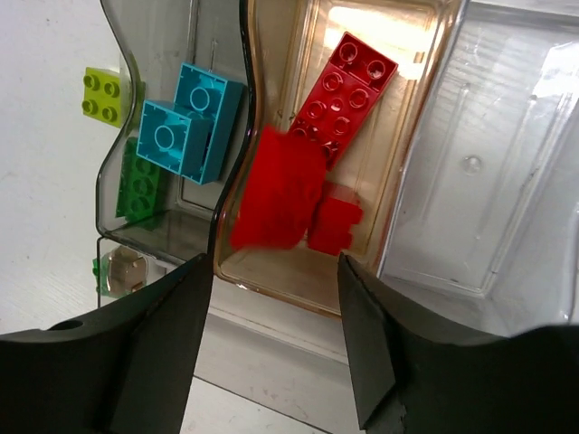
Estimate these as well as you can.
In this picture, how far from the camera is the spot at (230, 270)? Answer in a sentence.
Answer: It's about 185 mm away.
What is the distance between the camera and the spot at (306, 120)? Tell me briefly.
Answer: 188 mm from the camera.
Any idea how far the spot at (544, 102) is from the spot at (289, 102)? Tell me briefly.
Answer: About 132 mm.
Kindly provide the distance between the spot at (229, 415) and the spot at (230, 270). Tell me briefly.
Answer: Looks like 189 mm.
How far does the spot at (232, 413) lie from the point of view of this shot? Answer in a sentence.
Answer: The depth is 305 mm.
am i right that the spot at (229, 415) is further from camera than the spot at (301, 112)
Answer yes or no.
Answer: Yes
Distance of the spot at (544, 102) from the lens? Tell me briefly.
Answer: About 174 mm from the camera.
